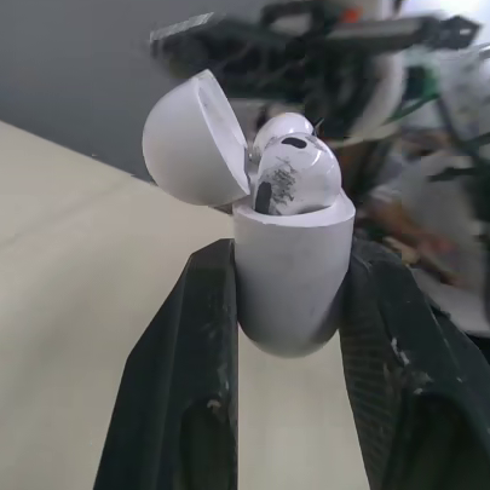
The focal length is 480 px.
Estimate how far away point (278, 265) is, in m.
0.076
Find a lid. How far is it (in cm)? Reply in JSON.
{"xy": [189, 142], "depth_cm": 7.5}
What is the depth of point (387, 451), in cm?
6.4
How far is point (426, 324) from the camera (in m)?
0.066
